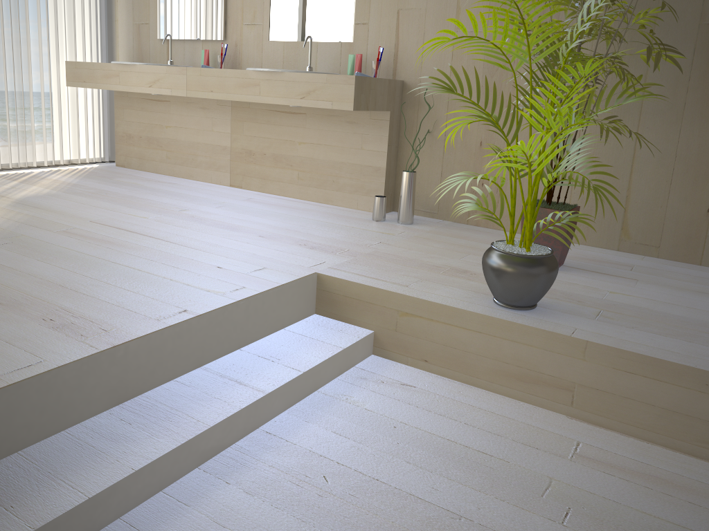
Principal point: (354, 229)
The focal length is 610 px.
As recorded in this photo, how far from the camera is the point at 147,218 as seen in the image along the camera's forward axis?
10.2 ft

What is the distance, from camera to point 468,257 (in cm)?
276

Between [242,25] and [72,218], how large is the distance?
1.83 m

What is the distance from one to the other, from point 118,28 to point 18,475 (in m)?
4.15

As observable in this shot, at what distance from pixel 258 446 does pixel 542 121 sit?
1299mm

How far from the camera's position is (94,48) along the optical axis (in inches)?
180

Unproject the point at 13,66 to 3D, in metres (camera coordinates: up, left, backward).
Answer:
(1.09, 2.27, -4.08)

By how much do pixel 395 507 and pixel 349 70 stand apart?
269 cm

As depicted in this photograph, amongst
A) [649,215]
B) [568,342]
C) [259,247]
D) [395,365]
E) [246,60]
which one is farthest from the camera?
[246,60]

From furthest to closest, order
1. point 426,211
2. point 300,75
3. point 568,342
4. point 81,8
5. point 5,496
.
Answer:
1. point 81,8
2. point 426,211
3. point 300,75
4. point 568,342
5. point 5,496

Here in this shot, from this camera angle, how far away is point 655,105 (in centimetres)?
288

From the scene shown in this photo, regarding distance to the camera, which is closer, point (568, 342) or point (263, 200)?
point (568, 342)

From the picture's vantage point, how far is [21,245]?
2.49m

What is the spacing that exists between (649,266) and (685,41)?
1033 mm

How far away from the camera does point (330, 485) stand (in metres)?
1.53

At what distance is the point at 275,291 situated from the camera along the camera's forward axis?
2.17 m

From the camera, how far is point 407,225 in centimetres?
336

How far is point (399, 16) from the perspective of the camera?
11.5ft

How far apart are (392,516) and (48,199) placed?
2.80 meters

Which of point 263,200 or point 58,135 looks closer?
point 263,200

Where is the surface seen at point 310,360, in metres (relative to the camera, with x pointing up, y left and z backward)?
(-0.43, 0.14, -2.01)

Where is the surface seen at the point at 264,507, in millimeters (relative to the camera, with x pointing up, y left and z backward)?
(-653, 211, -1433)

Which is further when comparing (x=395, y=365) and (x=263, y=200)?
(x=263, y=200)
